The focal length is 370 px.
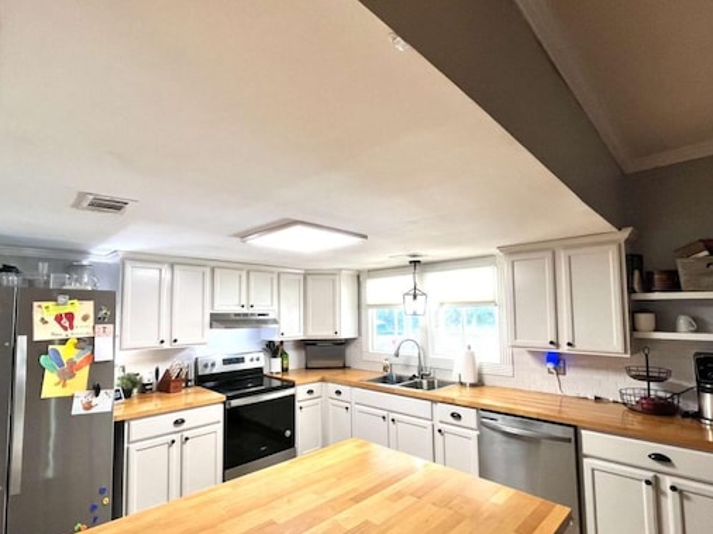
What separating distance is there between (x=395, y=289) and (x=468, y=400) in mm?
1675

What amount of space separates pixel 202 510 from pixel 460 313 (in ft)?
9.70

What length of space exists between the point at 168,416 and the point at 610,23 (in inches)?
130

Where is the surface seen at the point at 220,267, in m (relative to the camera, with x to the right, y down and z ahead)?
(-1.34, 0.01, 3.55)

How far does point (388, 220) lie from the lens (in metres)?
2.08

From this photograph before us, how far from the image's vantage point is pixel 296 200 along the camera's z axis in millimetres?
1676

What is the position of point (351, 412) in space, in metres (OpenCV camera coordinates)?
(-0.06, 1.47, 3.62)

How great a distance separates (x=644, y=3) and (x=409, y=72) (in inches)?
46.0

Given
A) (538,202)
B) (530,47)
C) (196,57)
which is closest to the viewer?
(196,57)

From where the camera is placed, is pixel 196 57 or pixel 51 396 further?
pixel 51 396

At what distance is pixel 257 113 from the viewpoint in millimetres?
981

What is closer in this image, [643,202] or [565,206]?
[565,206]

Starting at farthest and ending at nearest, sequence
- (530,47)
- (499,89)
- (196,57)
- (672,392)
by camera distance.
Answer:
(672,392), (530,47), (499,89), (196,57)

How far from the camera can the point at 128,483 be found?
2.38 meters

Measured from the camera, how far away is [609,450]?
87.1 inches

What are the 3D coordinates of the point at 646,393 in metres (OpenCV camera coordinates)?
(1.97, 0.88, 2.60)

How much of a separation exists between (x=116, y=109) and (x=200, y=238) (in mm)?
1628

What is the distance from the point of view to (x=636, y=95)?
198 centimetres

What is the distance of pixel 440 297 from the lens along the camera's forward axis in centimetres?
386

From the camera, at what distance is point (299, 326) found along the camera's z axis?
13.8 ft

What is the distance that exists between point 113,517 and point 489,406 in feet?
8.90

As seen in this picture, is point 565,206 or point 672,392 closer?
point 565,206

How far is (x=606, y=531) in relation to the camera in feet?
7.20
